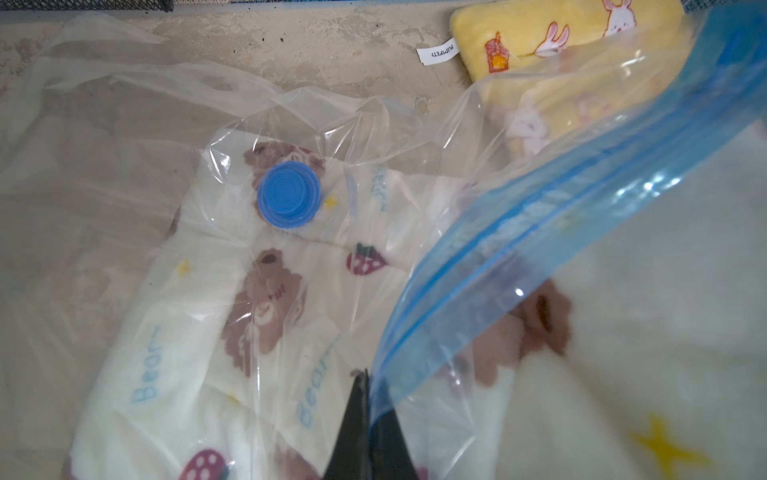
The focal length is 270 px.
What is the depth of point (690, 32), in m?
0.369
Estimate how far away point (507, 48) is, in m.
0.316
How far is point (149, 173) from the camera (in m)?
0.260
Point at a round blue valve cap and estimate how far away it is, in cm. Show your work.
Pixel: (289, 189)
Edges: (289, 161), (289, 228)
Apparent span = 228 - 161 = 67 px
Real span: about 5.4 cm
Depth = focal length * real span / apparent span = 270 * 5.4 / 67 = 21.8 cm
